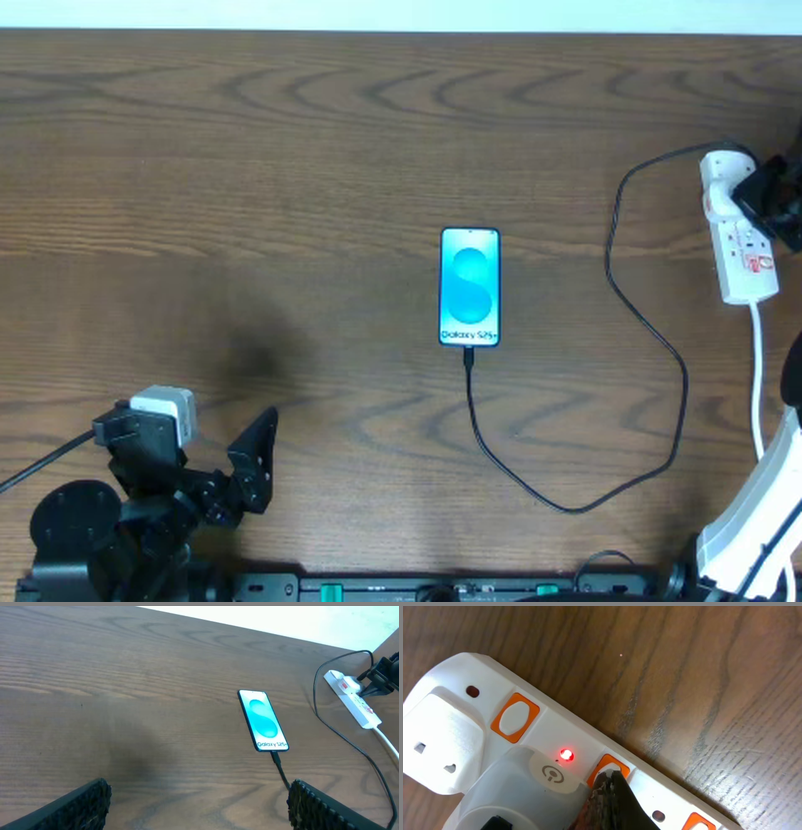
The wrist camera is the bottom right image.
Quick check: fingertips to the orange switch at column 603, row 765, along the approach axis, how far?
0.011 meters
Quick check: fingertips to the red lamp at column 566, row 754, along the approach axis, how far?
0.011 meters
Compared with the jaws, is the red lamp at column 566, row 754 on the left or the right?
left
